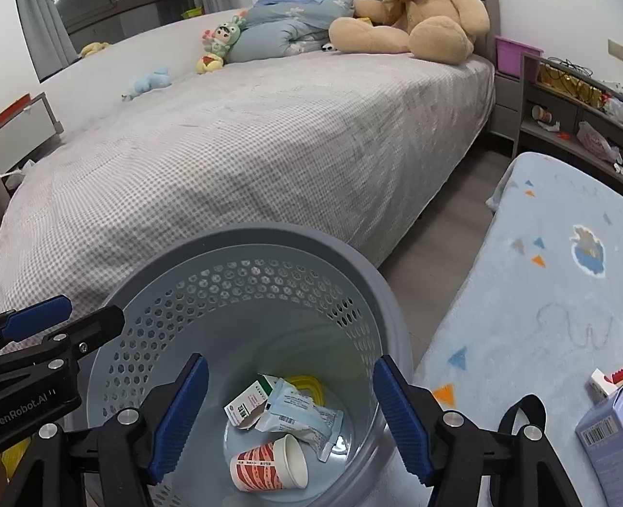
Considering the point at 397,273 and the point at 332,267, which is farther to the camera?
the point at 397,273

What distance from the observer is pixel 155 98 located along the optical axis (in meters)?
0.888

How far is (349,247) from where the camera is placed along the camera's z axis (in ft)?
0.731

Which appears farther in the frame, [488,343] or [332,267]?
[332,267]

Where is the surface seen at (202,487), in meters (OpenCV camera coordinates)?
(-0.125, 0.273, 0.250)

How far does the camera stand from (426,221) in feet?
3.059

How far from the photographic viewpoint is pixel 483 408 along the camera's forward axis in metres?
0.147

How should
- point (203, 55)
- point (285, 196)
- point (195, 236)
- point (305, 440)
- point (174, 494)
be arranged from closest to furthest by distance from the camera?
point (174, 494) → point (195, 236) → point (305, 440) → point (285, 196) → point (203, 55)

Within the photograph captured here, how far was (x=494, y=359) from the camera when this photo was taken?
0.170m

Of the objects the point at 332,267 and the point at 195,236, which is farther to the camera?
the point at 195,236

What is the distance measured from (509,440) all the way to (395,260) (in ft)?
2.533

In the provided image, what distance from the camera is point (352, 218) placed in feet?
1.676

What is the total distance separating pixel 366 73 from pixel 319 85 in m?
0.157

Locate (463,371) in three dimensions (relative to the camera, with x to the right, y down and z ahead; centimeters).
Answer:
(10.3, 7.6, 16.8)

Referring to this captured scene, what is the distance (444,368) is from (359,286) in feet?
0.270

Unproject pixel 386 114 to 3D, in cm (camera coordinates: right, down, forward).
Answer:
(14.2, -26.3, 50.3)

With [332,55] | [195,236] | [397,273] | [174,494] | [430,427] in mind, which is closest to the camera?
[430,427]

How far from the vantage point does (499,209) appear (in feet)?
0.960

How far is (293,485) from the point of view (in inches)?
10.05

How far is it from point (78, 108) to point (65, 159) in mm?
894

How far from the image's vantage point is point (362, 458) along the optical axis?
0.114 m

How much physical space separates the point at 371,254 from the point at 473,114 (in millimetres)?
761

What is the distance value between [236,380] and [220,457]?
114mm
